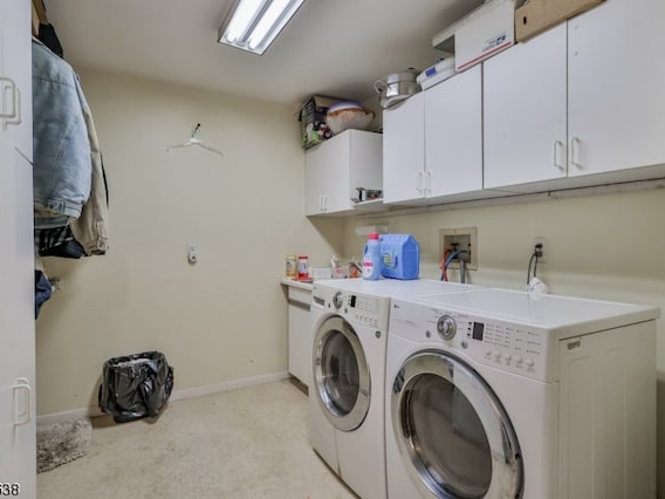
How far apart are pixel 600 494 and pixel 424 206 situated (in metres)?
1.71

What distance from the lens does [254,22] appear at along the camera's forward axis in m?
1.83

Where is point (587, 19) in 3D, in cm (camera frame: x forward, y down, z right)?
(125, -81, 90)

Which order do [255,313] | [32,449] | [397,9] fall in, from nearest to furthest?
[32,449]
[397,9]
[255,313]

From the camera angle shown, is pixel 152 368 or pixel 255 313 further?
pixel 255 313

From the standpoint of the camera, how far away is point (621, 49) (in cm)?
117

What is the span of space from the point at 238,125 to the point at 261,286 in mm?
1328

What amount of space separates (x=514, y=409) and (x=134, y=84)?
294 centimetres

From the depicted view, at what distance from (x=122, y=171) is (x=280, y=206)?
1.19 m

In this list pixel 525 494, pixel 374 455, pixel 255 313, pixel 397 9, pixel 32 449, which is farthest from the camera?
pixel 255 313

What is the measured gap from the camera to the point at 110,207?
2.47 meters

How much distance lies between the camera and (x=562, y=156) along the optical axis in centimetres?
134

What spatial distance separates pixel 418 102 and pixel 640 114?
103cm

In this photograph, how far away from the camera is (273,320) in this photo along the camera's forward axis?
3.03 metres

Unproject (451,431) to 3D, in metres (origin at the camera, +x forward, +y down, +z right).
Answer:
(1.26, 0.65, 0.42)

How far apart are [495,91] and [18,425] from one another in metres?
2.02

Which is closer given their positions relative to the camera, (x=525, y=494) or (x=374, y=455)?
(x=525, y=494)

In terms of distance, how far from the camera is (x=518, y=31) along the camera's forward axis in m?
1.45

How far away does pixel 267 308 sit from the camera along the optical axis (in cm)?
301

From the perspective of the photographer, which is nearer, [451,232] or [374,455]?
[374,455]

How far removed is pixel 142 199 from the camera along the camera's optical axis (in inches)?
100

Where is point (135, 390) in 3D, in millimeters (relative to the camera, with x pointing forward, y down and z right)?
(2302, 921, -1289)

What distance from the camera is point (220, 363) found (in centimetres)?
282
